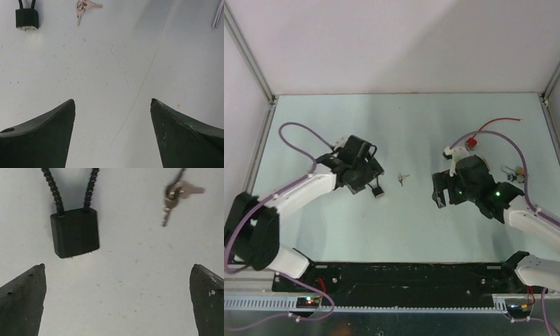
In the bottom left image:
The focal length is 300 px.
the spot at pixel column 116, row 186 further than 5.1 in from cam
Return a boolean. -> True
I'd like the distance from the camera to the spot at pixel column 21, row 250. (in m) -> Around 0.22 m
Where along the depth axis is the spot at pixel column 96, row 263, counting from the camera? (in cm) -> Around 26 cm
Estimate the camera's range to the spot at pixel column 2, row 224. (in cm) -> Around 21 cm
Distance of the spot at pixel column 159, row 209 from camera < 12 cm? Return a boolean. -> False
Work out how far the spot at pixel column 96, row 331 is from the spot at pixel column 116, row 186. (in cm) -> Around 14 cm
